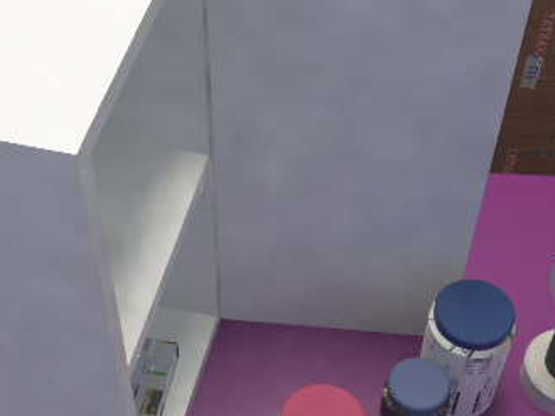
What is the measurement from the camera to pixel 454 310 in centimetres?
101.2

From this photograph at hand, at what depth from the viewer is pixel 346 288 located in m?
1.11

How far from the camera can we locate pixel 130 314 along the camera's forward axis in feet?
2.79

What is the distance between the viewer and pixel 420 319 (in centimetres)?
114.0

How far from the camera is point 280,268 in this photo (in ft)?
3.60

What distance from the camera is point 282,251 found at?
1.08 metres

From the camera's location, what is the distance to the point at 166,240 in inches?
35.52

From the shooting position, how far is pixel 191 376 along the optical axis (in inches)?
43.55
